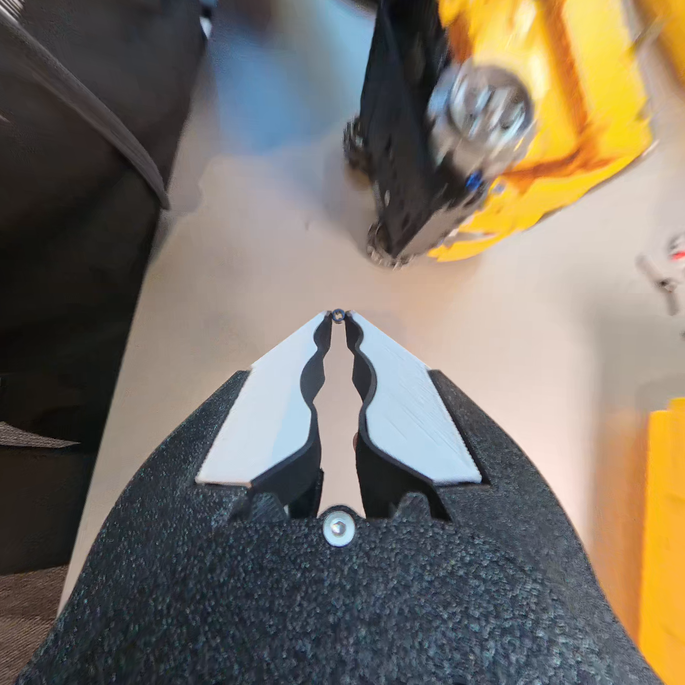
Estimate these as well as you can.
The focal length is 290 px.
camera to the spot at pixel (106, 131) distance pls Answer: 144 mm, roughly.
how far away is the spot at pixel (618, 407) from the camera in this shot Answer: Looks like 219 mm.
Report the depth value at the spot at pixel (202, 354). Answer: Approximately 196 mm.
